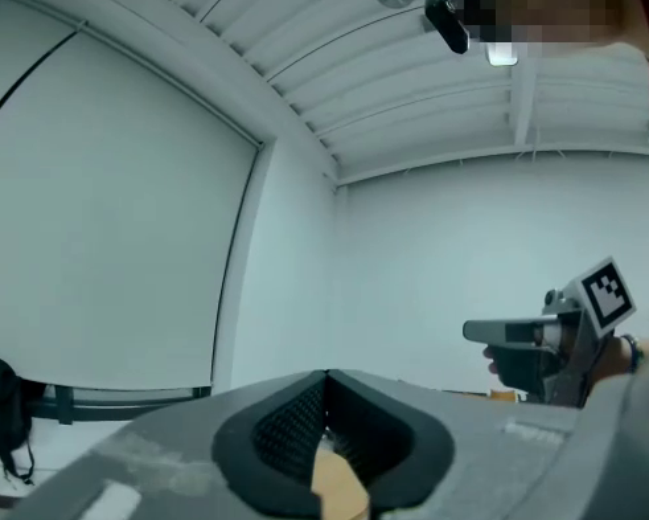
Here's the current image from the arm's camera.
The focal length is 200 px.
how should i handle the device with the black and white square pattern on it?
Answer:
hold it by its grip and avoid scratching or covering the printed pattern.
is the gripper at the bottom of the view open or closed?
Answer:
its fingertips look like they're touching, but there's a gap between the fingers lower down, where something tan shows.
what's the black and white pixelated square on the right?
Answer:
a fiducial marker tag
How far is the white walls at 447,270 from me, looking through this camera? No need to be exact. Tell me briefly.
Answer:
The white walls at 447,270 sit about 1.6 meters away.
Given 1 meter, is the point at 414,93 nearer the camera than that? True or false?
Answer:
False.
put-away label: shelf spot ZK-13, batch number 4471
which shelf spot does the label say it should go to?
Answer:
it should go to shelf spot ZK-13.
